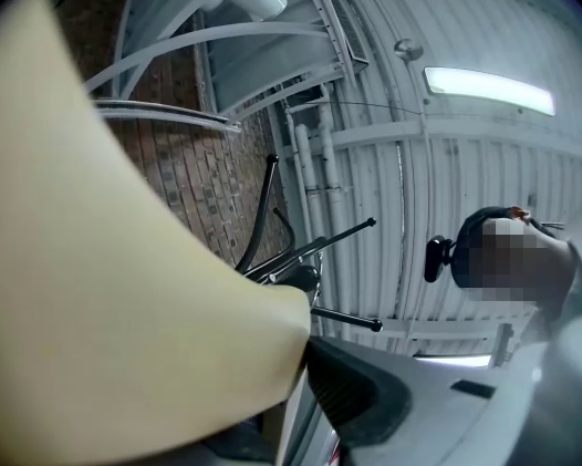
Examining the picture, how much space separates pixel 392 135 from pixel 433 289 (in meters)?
1.550

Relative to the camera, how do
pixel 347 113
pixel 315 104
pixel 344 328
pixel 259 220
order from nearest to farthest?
pixel 259 220 → pixel 315 104 → pixel 347 113 → pixel 344 328

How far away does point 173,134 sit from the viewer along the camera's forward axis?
1.891 ft

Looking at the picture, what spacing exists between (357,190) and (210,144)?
127.4cm

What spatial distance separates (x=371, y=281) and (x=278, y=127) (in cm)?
180.7

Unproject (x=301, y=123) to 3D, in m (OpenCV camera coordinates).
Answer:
(0.091, -0.952, 1.337)

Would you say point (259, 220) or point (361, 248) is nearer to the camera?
point (259, 220)

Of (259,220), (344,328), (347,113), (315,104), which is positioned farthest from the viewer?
(344,328)

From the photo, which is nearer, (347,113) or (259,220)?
(259,220)

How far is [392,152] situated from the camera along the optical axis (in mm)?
1293

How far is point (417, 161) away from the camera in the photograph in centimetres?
120.8

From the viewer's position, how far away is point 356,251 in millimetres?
1673

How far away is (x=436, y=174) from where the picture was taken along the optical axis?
1168 millimetres

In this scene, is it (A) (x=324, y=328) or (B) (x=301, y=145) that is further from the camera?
(A) (x=324, y=328)

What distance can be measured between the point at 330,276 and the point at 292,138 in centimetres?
120.1

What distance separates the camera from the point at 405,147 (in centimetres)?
122.4

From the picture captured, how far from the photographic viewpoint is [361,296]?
5.859ft

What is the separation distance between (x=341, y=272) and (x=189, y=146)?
1.346m

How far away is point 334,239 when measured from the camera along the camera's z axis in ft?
1.287

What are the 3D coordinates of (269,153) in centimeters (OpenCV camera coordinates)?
(-16.5, -62.3, 125.1)

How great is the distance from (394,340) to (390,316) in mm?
453

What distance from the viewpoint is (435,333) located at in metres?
1.315

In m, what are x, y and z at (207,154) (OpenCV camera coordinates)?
(-0.402, -0.391, 0.739)
